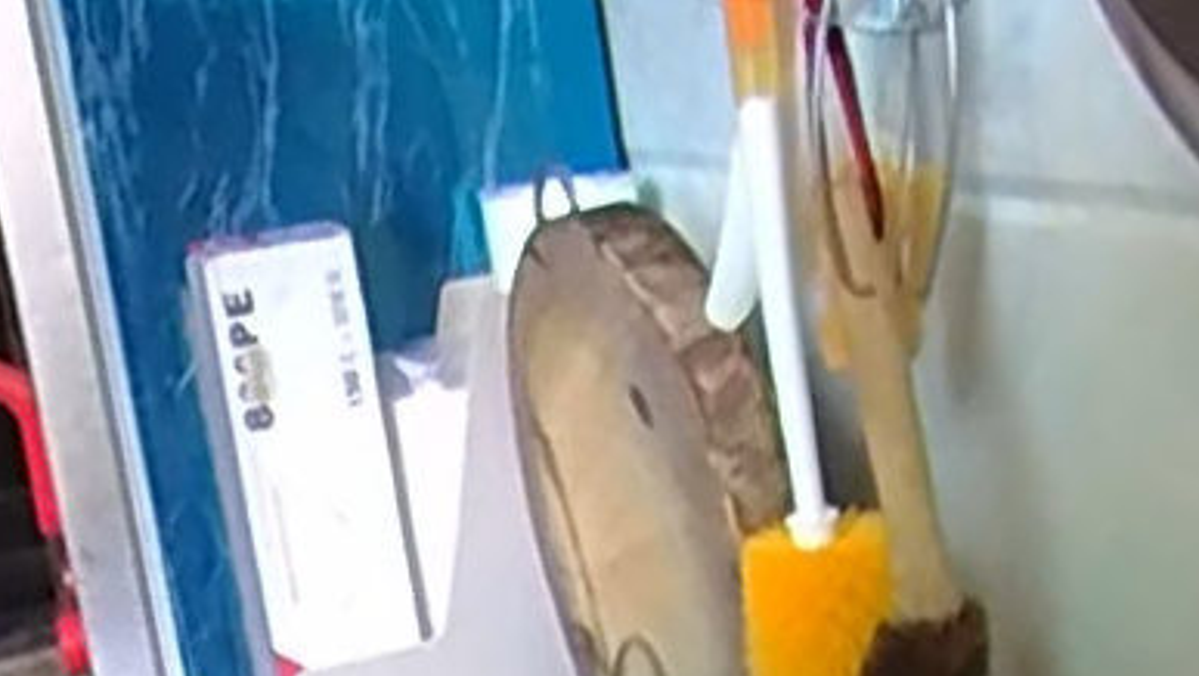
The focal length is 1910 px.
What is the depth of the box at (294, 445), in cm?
107.9
